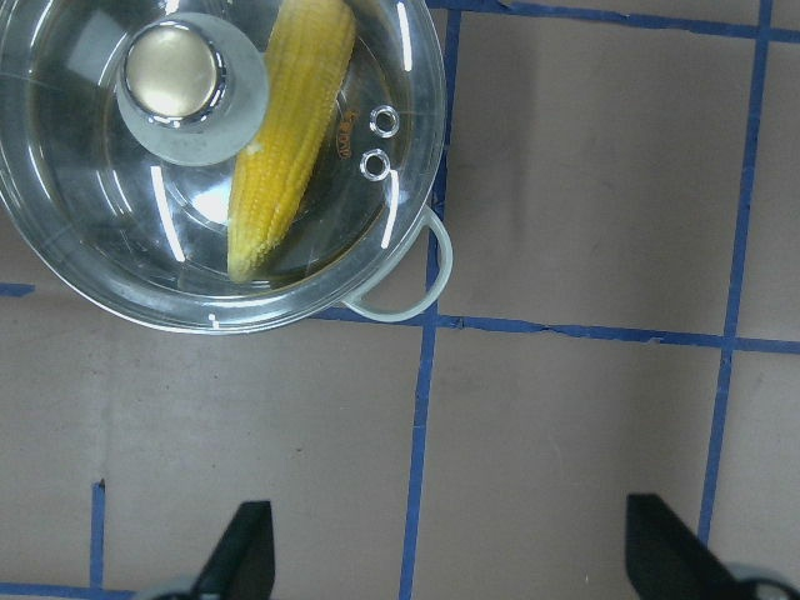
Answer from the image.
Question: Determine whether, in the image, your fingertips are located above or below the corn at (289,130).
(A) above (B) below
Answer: B

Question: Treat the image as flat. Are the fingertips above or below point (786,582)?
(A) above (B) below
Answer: A

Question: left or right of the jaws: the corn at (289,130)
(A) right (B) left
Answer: B

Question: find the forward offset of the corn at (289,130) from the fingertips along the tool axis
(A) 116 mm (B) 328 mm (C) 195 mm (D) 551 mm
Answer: C

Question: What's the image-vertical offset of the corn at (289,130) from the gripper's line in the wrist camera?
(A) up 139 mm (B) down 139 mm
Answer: A

